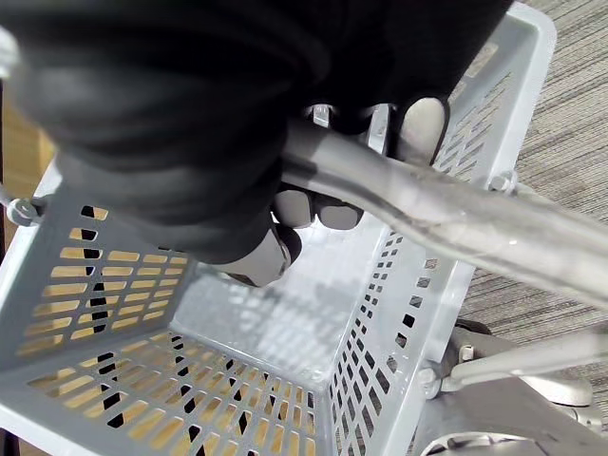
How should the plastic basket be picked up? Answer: Grip it firmly by the rim
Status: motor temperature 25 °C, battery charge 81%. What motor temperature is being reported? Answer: The motor temperature is 25 °C.
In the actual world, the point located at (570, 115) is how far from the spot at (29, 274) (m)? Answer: Approximately 0.884 m.
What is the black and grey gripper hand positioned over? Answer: A plastic basket
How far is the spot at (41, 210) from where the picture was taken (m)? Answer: 0.176 m or so.
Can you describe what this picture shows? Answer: A black robotic hand with grey fingertips reaches over a light grey plastic basket with slotted sides, with a grey striped surface at the right.
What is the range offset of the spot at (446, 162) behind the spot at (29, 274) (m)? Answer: Close to 0.060 m.
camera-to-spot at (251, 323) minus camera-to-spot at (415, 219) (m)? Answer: That's about 0.296 m.
